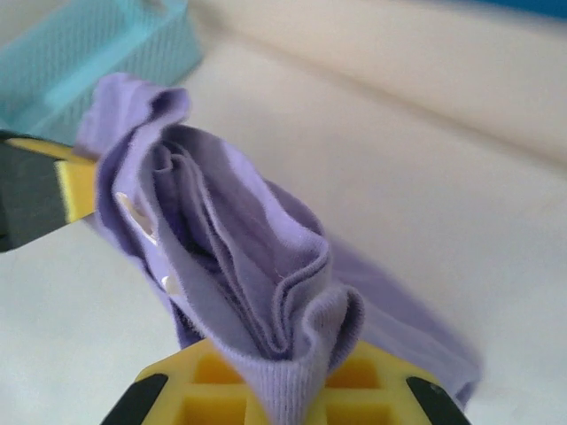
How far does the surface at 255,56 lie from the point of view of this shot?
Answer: Approximately 20.5 inches
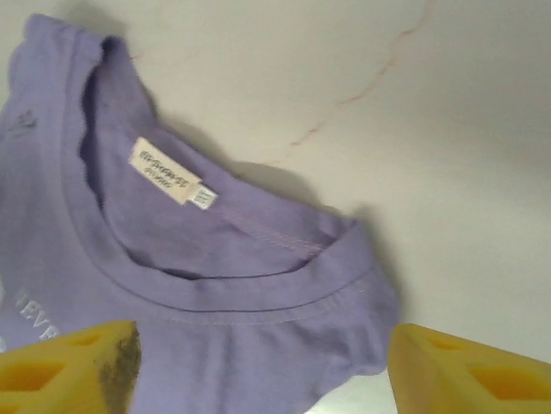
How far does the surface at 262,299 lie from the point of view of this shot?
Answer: Approximately 7.6 inches
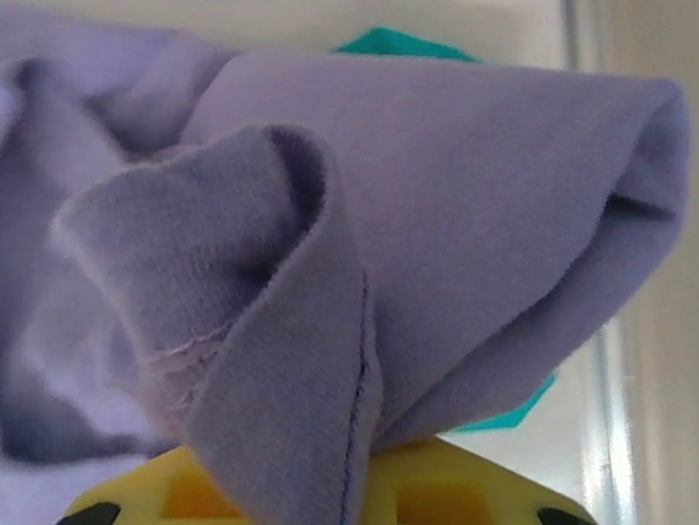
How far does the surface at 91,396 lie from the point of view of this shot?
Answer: Approximately 8.2 inches
